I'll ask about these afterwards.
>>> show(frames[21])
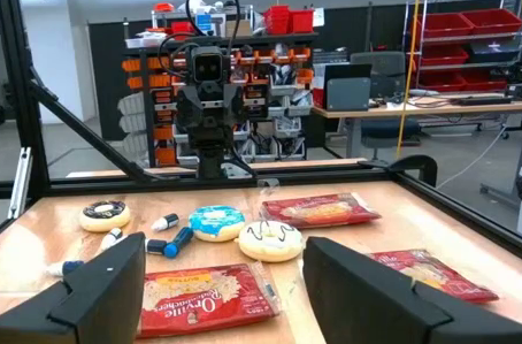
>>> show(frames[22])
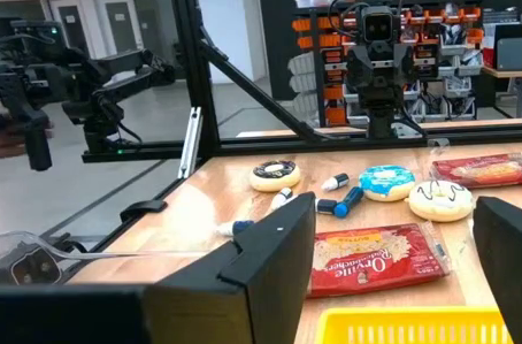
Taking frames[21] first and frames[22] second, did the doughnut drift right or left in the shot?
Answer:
Right.
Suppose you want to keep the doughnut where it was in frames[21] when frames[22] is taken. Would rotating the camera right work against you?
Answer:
No.
